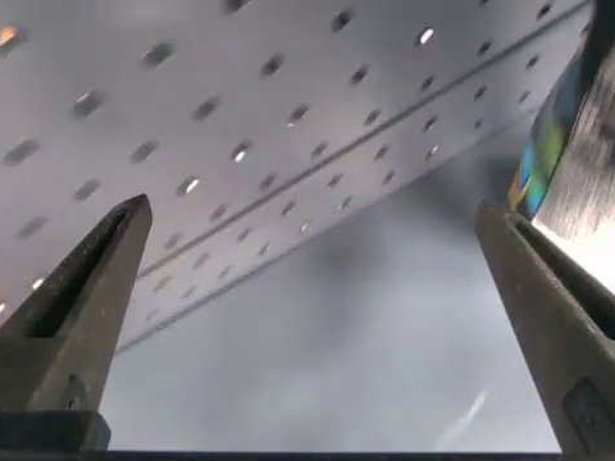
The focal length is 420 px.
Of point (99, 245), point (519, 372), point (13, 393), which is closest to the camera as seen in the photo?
point (13, 393)

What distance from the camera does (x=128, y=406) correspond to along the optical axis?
0.210 meters

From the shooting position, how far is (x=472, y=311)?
182 mm

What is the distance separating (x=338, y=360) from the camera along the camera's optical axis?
0.190m

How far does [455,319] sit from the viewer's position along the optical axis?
0.182 metres

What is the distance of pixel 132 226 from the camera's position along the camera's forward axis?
10.5cm

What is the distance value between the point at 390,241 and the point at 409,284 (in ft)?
0.073

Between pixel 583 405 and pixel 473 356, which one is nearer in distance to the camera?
pixel 583 405

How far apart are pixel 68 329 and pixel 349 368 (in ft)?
0.445

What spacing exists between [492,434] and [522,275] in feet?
0.300

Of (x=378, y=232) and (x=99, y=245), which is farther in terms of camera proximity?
(x=378, y=232)

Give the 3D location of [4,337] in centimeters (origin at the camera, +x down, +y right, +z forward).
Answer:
(1.9, -5.5, 7.2)

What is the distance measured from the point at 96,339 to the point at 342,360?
0.125m

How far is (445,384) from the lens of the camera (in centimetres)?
17.4

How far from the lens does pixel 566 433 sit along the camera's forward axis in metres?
0.088

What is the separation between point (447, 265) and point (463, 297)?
15 millimetres

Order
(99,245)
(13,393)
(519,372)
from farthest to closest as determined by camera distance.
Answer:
1. (519,372)
2. (99,245)
3. (13,393)

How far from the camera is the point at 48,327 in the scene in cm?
7.8

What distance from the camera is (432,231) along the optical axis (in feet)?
0.653

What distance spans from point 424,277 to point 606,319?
10.5 centimetres

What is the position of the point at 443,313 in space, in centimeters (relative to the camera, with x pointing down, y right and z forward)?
(3.6, 5.8, 18.5)

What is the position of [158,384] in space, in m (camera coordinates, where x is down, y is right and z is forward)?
(0.079, -0.077, 0.209)
